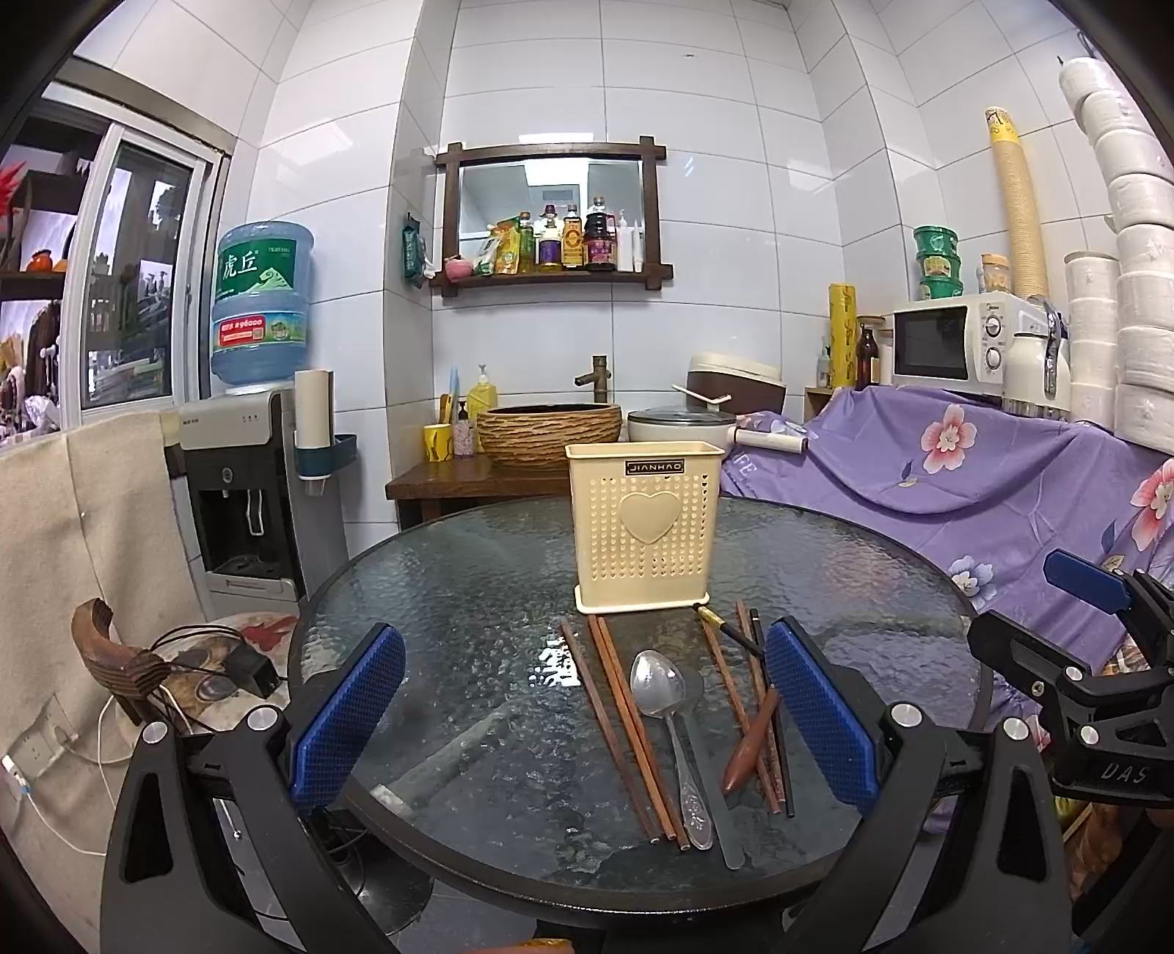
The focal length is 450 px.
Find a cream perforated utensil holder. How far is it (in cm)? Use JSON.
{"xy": [641, 524], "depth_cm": 40.7}
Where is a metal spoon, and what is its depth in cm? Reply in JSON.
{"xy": [665, 704], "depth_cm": 28.6}
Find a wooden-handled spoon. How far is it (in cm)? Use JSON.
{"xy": [748, 748], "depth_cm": 22.4}
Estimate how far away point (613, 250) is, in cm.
122.8
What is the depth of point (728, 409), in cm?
121.2
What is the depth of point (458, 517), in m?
0.749
